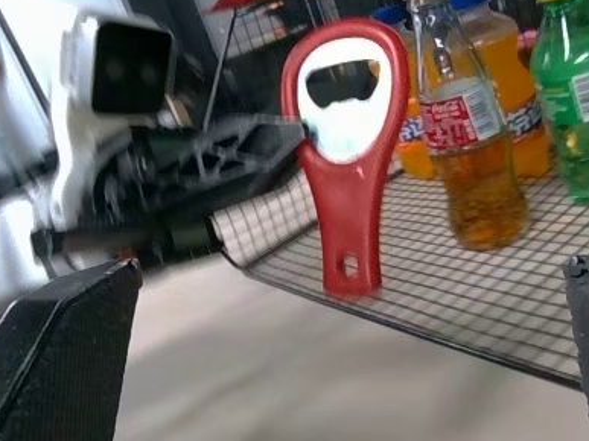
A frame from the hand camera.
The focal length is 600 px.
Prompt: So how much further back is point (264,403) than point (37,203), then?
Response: 4.9 centimetres

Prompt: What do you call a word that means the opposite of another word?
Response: A word with the opposite meaning is called an antonym.

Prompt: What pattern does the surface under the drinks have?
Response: A wire grid

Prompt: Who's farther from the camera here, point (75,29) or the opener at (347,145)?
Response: point (75,29)

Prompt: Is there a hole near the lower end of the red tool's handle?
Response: Yes, there is

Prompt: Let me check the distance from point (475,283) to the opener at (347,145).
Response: 20.3 centimetres

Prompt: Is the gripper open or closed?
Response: Open

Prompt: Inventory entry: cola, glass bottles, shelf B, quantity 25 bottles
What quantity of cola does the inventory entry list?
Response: 25 bottles

